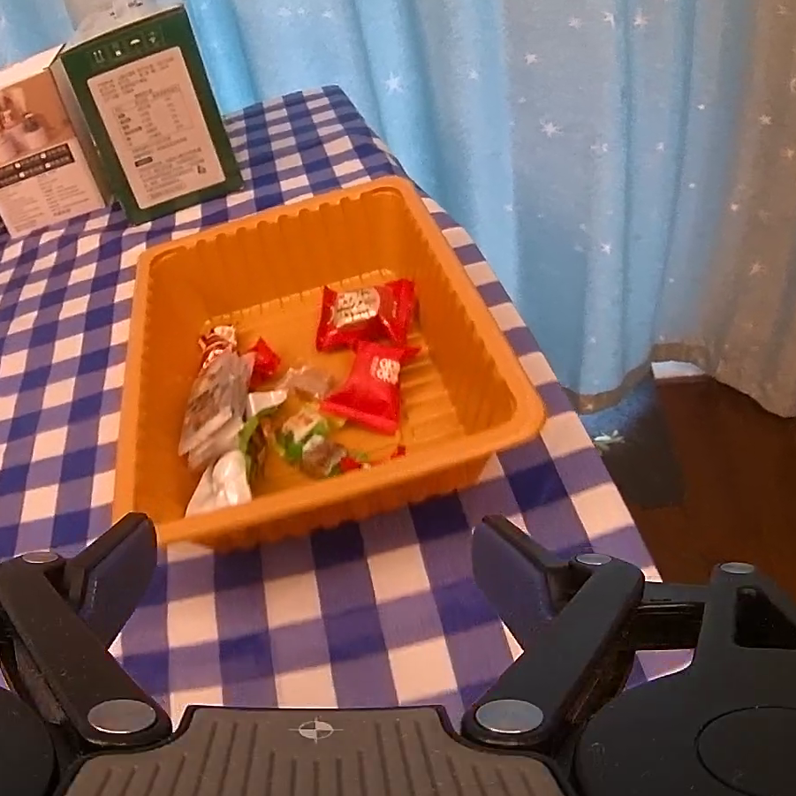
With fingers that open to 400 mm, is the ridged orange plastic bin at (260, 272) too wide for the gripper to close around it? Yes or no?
No
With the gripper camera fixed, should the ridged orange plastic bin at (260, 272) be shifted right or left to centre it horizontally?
Right
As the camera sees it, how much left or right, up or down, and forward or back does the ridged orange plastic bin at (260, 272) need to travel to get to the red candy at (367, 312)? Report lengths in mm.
Right by 76 mm, down by 36 mm, back by 67 mm
